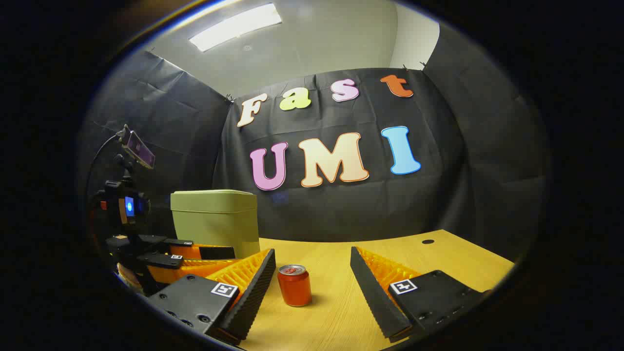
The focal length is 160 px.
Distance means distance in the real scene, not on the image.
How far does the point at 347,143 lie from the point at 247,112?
2.790 ft

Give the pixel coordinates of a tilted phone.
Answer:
(138, 148)

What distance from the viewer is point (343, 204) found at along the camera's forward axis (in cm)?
77.2

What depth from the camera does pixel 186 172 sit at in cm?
74.6

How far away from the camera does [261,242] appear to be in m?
0.820

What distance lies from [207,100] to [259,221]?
109.9 centimetres

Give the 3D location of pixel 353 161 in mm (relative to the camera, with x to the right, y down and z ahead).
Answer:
(229, -111, 778)

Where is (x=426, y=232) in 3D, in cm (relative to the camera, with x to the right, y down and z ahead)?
(63.0, 32.5, 60.4)

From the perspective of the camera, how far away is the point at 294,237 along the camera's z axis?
2.757ft

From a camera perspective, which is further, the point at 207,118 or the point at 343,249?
the point at 207,118

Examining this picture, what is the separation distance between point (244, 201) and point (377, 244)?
2.087 feet

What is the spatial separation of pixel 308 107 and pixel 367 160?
0.544 meters

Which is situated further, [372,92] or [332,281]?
[372,92]

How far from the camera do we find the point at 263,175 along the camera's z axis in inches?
37.38

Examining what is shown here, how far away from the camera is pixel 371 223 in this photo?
0.714 m

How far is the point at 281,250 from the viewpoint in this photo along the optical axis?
0.674 metres

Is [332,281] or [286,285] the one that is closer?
[286,285]

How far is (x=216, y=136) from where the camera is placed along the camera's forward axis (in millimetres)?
962
